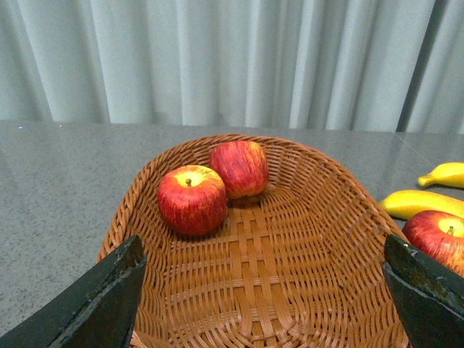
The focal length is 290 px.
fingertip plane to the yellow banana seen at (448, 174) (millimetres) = 287
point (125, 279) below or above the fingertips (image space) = below
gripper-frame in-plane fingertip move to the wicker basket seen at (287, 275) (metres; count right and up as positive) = (0.043, -0.143)
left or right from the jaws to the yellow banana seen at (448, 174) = right
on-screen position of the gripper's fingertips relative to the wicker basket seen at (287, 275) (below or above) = above
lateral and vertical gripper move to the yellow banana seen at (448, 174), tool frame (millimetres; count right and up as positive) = (307, -135)
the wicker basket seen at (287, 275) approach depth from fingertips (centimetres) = 10.9
